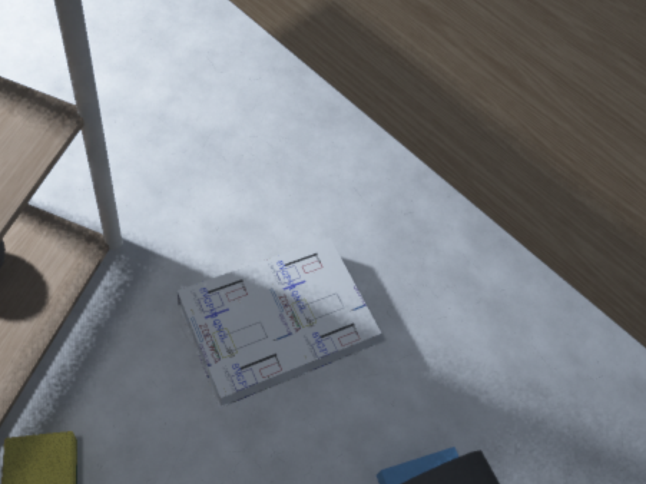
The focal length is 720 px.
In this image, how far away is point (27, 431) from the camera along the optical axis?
2.303ft

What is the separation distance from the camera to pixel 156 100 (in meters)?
0.926

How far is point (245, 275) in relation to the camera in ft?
2.570

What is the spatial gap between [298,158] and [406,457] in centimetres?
38.3

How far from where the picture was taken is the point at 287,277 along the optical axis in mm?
790

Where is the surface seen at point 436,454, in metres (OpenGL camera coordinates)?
(0.111, -0.210, -0.733)

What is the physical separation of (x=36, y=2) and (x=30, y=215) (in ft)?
1.188

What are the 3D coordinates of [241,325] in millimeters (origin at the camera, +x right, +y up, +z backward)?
(-86, -88, -754)

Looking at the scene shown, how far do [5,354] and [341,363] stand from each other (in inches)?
13.86

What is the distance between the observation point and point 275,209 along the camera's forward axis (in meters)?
0.872

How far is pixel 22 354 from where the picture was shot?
28.65 inches

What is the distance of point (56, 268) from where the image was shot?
779mm

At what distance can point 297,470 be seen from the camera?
28.62 inches

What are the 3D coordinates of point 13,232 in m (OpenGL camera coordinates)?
(-0.349, 0.010, -0.792)

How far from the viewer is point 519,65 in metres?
2.100
